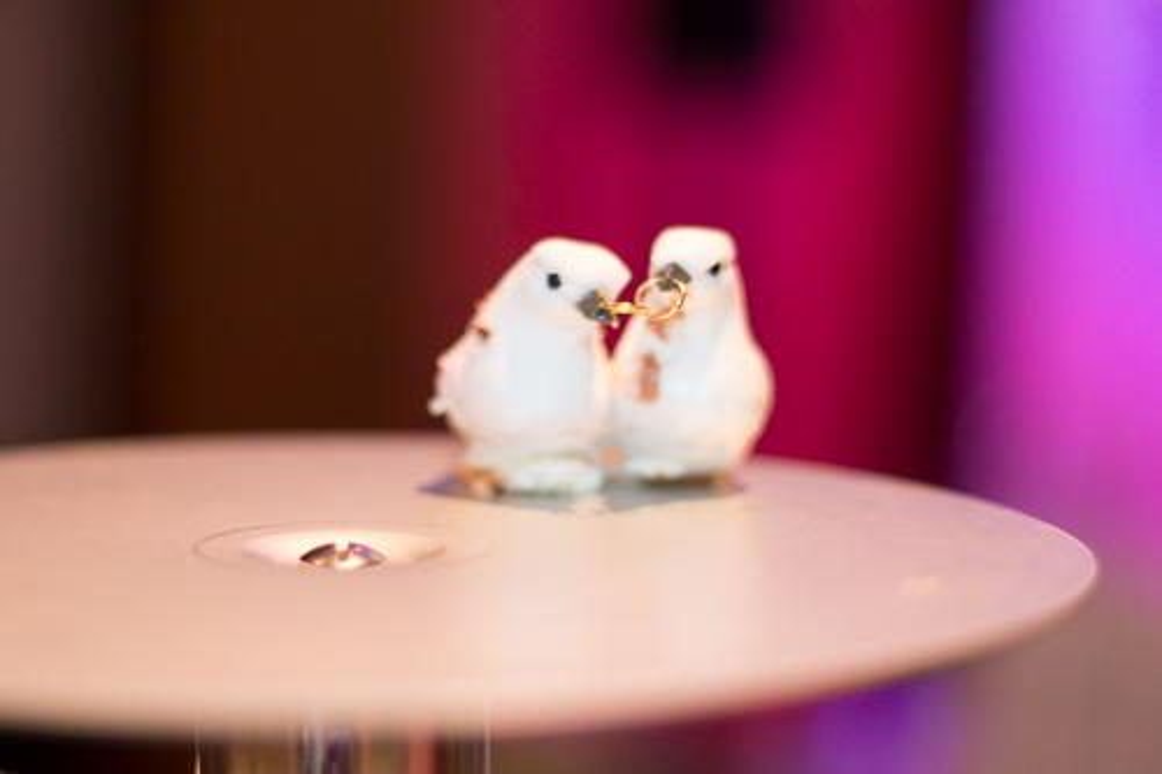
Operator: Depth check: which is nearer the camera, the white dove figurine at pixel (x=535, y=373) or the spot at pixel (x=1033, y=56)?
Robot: the white dove figurine at pixel (x=535, y=373)
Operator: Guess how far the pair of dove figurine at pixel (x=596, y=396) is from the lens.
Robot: 0.401m
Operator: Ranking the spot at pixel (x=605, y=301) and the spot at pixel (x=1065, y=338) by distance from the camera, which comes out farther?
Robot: the spot at pixel (x=1065, y=338)
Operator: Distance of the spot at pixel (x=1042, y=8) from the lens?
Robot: 0.537m
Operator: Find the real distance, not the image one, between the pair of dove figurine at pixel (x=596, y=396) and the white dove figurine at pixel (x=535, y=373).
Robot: 0.015m
